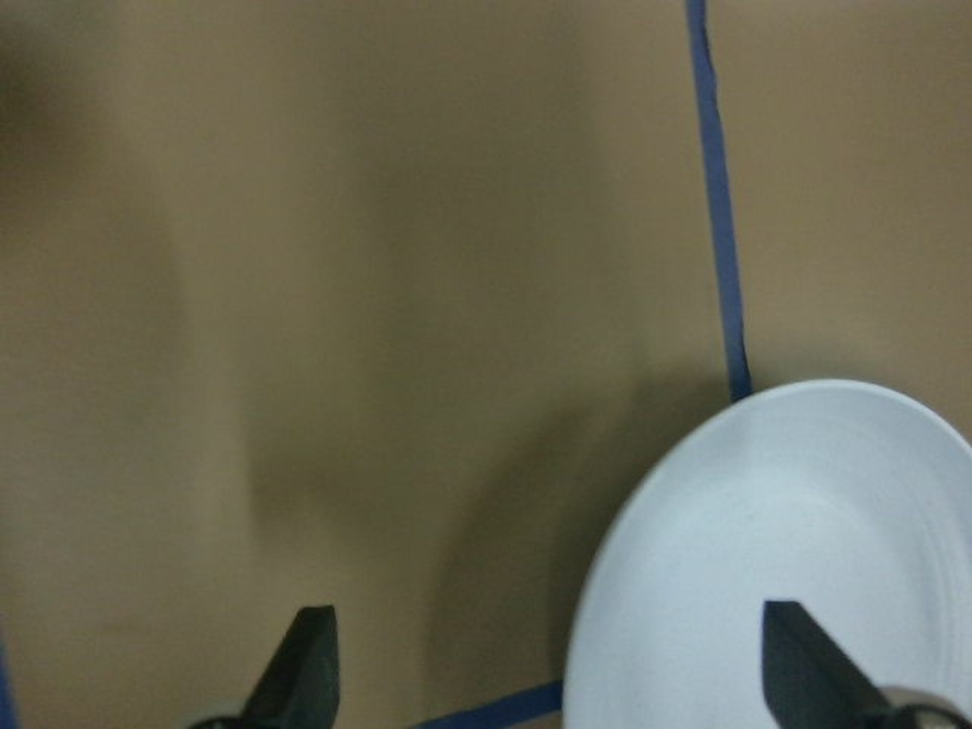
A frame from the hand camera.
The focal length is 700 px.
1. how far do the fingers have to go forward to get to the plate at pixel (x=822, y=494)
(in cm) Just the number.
11.3
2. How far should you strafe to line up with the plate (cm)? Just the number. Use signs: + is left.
-11.5
